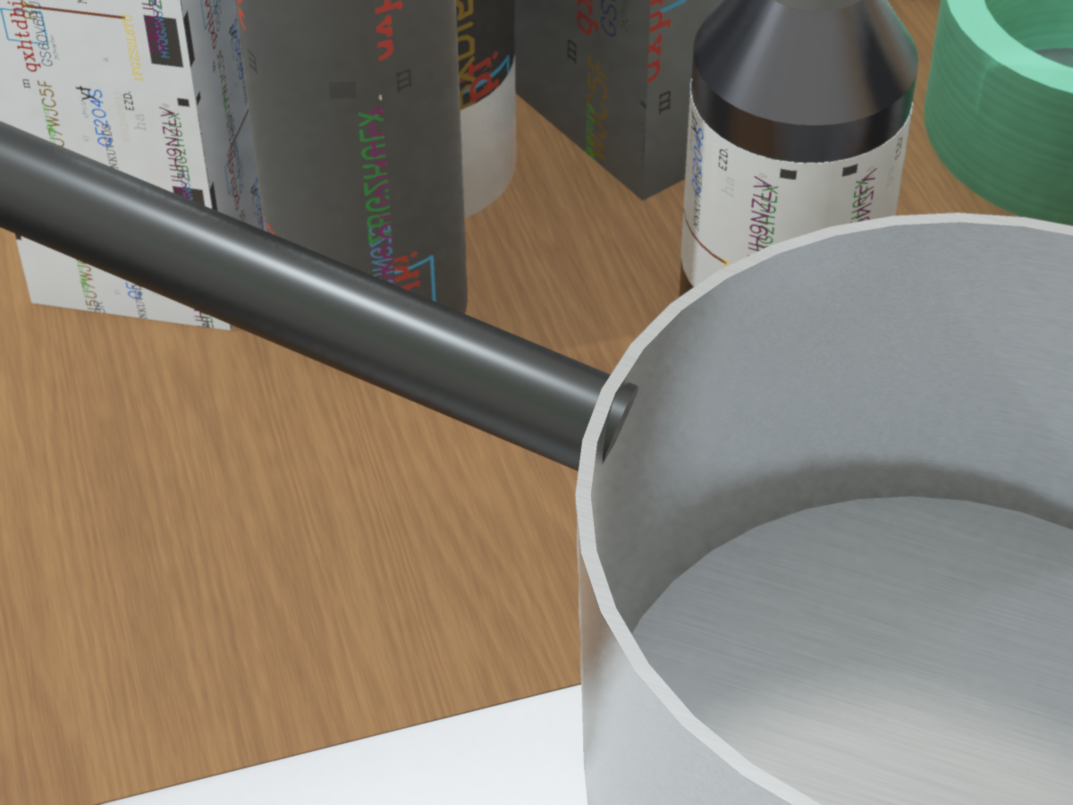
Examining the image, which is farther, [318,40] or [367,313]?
[318,40]

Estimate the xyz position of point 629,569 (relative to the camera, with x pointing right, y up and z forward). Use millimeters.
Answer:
(22, -39, 502)

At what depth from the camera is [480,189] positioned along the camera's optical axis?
2.052ft

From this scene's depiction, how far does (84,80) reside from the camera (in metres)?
0.541

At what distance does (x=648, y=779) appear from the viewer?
1.384 ft

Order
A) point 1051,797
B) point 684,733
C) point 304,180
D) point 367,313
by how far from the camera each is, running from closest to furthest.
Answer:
point 684,733, point 367,313, point 1051,797, point 304,180

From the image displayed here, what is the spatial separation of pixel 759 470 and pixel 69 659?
17.3 cm

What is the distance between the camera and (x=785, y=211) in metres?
0.547

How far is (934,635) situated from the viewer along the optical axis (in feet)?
1.707

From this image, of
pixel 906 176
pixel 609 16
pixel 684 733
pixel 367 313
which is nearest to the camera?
pixel 684 733

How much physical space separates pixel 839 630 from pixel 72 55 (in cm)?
23.4

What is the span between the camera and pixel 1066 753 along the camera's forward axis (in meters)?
0.497

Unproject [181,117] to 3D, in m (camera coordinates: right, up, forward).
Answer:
(-0.089, 0.071, 0.543)

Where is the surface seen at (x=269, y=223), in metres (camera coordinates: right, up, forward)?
(-0.069, 0.046, 0.561)

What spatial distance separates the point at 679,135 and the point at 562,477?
0.394ft

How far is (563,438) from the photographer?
1.478 ft

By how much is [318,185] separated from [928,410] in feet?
0.522

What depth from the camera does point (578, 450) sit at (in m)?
0.451

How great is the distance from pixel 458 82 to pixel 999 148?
16.9 centimetres

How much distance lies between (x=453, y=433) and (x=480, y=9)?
0.114m

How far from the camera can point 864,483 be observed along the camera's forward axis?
54.6cm

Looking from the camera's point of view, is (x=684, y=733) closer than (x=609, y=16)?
Yes

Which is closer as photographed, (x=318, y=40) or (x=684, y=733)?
(x=684, y=733)
